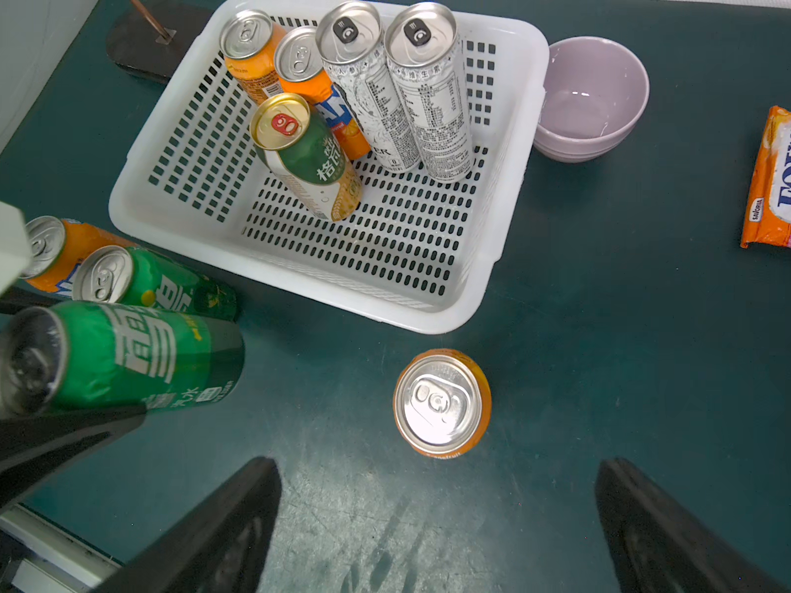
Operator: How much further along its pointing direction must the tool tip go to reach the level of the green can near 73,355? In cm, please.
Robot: 7.3 centimeters.
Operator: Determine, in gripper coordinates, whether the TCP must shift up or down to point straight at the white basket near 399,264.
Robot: Down.
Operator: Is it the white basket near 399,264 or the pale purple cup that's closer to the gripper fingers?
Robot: The white basket.
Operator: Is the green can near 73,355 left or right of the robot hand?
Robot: Left.
